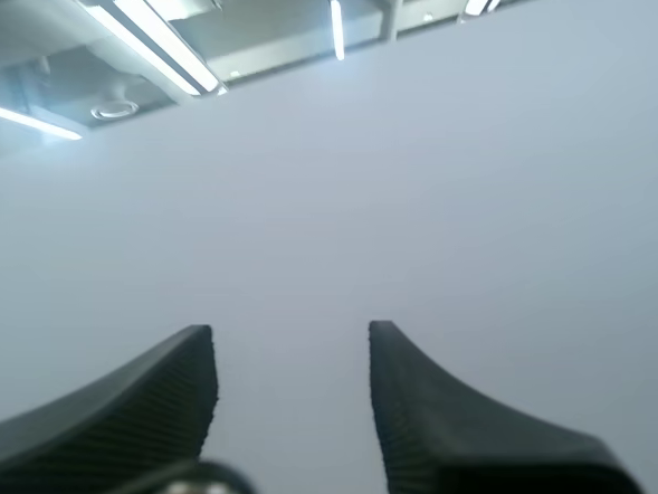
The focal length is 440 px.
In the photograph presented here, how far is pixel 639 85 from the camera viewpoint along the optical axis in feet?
1.15

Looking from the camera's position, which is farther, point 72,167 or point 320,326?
point 72,167

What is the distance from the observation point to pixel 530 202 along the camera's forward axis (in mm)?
361

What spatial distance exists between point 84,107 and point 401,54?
3.60m

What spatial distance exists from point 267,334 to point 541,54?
348 mm

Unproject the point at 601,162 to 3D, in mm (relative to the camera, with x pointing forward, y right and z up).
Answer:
(350, 226, 70)

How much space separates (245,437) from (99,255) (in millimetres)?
236

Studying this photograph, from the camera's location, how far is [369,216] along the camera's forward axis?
392 mm

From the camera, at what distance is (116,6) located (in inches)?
81.54

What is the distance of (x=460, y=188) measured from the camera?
37.6cm

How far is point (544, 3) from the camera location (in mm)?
368

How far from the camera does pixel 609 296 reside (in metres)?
0.34

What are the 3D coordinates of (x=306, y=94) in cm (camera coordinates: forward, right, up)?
(41.3, -2.1, 14.4)

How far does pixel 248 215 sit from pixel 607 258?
1.034 ft

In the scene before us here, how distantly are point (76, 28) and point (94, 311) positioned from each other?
8.991 ft

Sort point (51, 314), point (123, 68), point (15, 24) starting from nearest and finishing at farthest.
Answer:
point (51, 314), point (15, 24), point (123, 68)

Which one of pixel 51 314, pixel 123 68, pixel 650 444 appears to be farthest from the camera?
pixel 123 68

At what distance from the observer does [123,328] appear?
442 millimetres

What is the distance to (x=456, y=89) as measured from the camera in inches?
15.01

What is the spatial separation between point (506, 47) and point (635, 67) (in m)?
0.10

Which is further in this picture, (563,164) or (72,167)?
(72,167)

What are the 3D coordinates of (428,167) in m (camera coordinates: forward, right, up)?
(0.383, 0.088, 0.071)

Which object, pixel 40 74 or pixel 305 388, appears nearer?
pixel 305 388
